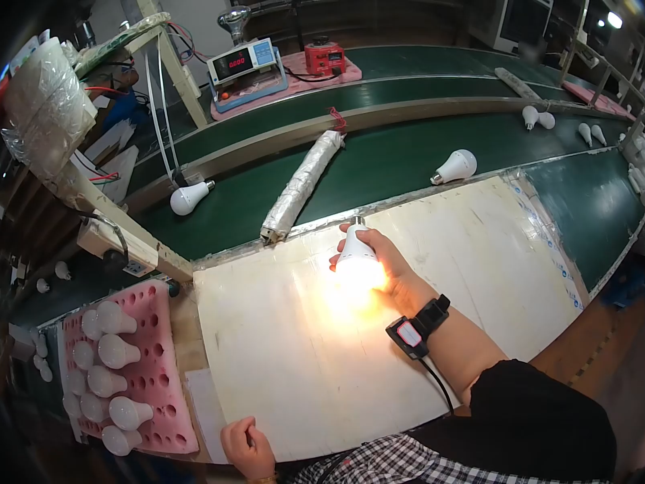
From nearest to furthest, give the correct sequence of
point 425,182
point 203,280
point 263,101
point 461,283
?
1. point 461,283
2. point 203,280
3. point 425,182
4. point 263,101

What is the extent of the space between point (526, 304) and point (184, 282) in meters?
0.682

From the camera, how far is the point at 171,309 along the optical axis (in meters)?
0.442

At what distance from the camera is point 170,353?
37.9cm

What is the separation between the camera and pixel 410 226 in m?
0.455

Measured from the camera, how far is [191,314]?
0.427 m

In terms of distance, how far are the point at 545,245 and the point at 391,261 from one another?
40.1 centimetres

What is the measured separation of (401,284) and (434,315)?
69 mm

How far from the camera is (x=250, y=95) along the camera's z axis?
702 mm

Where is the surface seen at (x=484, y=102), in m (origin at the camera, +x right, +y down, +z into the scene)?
(0.491, -0.437, 0.551)

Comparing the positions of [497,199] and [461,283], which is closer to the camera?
[461,283]

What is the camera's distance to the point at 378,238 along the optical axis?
1.171 ft

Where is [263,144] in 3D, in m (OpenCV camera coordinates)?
(-0.142, -0.230, 0.544)

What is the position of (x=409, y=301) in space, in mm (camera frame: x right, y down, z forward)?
(131, 90, 351)

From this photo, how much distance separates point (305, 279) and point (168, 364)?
0.322 meters

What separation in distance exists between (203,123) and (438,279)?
856 millimetres

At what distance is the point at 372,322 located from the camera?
0.390 m

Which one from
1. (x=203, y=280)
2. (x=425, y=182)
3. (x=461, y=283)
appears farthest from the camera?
(x=425, y=182)

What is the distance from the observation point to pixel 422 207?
1.537 feet

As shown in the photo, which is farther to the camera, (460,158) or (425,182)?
(425,182)

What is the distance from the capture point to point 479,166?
1.659ft

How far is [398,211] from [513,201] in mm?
299
